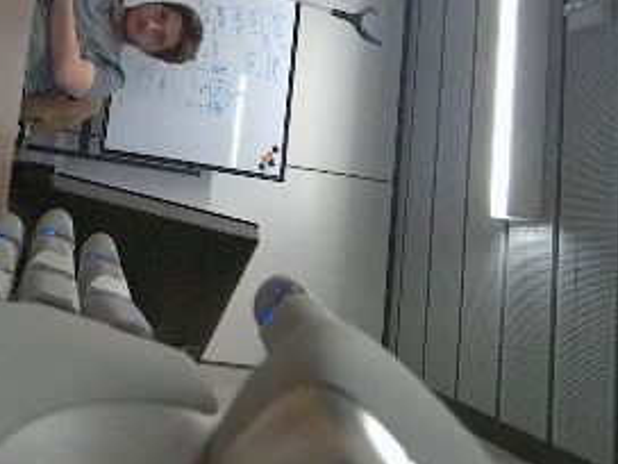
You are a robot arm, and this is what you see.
farther from camera: the surface at 582,1 or the surface at 76,39? Format: JSON
Answer: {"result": "surface at 582,1"}
Depth check: is the surface at 435,296 in front of the surface at 514,365 from the camera's point of view? Format: JSON
Answer: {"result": false}
Say the depth of the surface at 262,64. Answer in metres. Format: JSON
Answer: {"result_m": 2.19}
